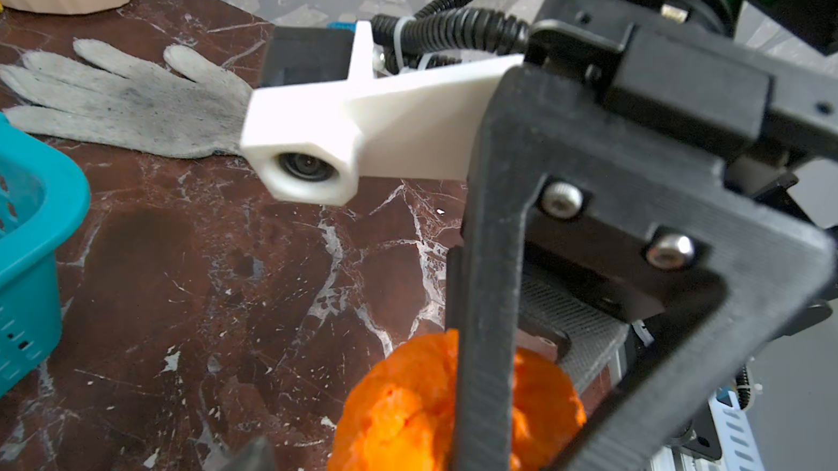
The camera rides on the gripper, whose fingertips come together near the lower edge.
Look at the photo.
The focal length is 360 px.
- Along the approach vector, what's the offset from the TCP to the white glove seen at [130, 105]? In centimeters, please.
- In the pointing direction, the distance still to close between the jaws and the white glove seen at [130, 105] is 27.1 cm.
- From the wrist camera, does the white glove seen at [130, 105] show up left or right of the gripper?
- The side of the gripper that the white glove seen at [130, 105] is on is the left.
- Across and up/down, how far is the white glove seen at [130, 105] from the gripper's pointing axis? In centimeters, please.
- The alignment correction needed for the white glove seen at [130, 105] in the gripper's own frame is 25.7 cm left and 5.2 cm up.
